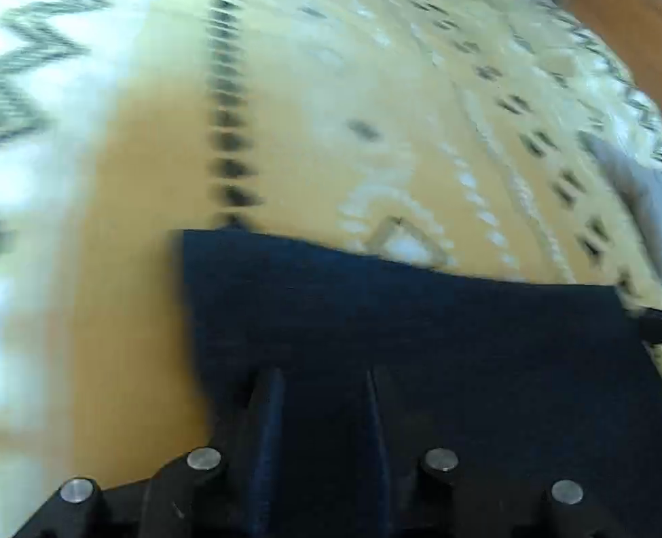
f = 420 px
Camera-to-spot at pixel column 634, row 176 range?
55.6 centimeters
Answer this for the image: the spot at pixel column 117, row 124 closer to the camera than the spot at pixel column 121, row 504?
No
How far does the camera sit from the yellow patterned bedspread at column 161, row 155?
17.5 centimeters
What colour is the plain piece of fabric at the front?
The fabric is dark navy blue.
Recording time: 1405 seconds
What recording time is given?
1405 seconds
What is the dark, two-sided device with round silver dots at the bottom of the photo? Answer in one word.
Gripper
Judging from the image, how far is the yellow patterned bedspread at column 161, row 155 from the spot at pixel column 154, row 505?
15.4 centimeters
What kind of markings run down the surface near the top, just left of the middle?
A line of small dark marks runs down it, one after another.
